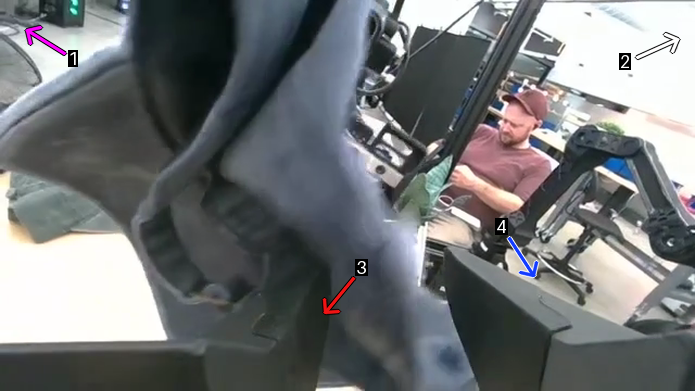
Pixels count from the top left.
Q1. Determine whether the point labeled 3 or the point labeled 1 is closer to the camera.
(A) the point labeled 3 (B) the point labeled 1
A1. A

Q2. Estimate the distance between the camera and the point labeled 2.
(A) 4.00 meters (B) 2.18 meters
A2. A

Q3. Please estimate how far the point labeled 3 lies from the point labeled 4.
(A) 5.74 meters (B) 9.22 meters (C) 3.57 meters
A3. C

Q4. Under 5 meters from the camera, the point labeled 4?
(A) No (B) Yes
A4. B

